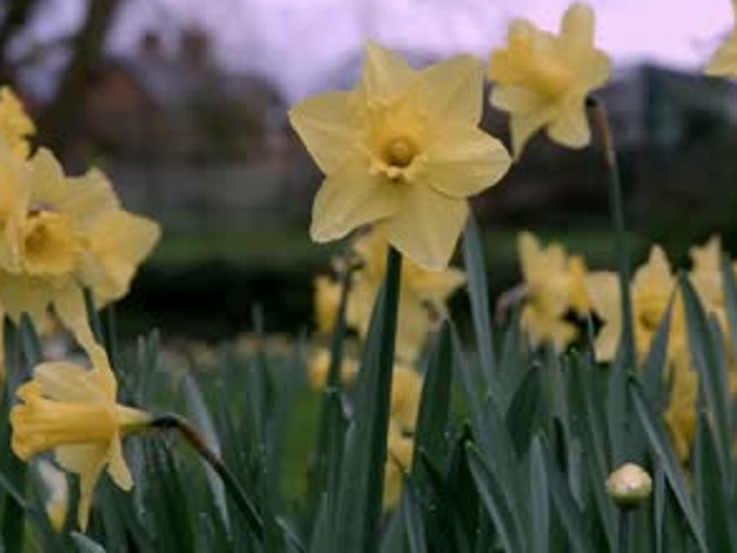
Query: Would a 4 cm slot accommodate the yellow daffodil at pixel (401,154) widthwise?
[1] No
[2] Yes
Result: 1
